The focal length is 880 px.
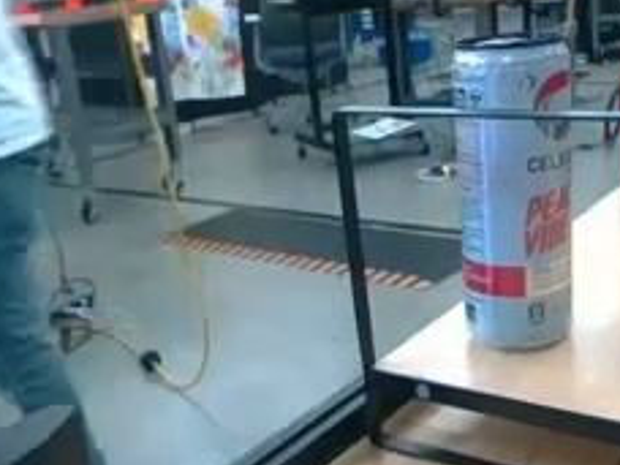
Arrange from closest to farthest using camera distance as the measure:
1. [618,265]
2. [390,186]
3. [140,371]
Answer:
[618,265] < [140,371] < [390,186]

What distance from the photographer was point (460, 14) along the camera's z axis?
15.249 feet

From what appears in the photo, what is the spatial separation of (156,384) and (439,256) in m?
1.064

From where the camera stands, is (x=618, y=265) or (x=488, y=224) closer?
(x=488, y=224)

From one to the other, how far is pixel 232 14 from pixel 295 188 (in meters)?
1.367

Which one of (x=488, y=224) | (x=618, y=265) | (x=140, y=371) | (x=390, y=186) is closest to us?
(x=488, y=224)

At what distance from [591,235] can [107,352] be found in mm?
2252

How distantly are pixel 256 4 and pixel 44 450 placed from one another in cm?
497.2

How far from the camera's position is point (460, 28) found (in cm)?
491.6

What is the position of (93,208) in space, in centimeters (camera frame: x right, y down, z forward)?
(-106.4, -11.4, 440.2)

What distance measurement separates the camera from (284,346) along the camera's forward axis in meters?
2.564

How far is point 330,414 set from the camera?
1.528 feet

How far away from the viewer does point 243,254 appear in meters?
3.450

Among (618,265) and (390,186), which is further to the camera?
(390,186)

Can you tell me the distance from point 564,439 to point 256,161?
185.71 inches

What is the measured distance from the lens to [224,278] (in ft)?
10.570

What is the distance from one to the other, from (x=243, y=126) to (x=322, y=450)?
5.730 m

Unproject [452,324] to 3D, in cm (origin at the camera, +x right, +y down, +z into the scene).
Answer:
(8.0, 5.2, 48.8)

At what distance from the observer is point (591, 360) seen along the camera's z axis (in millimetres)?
431

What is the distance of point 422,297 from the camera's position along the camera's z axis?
265.7 cm

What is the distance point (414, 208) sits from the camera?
137.65 inches

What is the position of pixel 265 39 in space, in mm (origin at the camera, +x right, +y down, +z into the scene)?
(-241, -1045, 4905)
